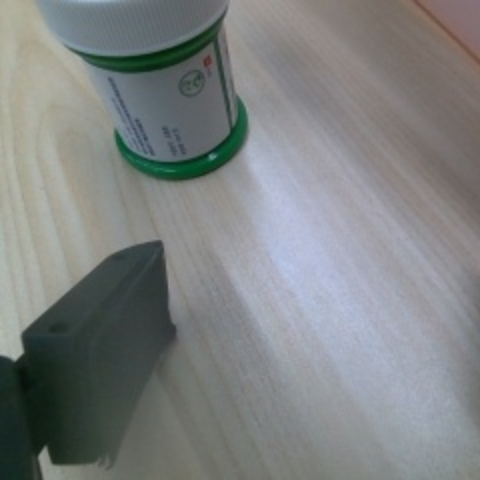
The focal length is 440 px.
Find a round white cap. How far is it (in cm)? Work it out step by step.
Position in the image: (103, 27)
Endpoints: (51, 28), (205, 28)
Size in pixels = 205 − 51 = 154 px
True size ≈ 3.0 cm
Distance from the camera = focal length × true size ÷ size in pixels = 440 × 3.0 ÷ 154 = 8.6 cm
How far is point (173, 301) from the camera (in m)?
0.106
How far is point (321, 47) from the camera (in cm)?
15.0
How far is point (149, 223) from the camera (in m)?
0.116
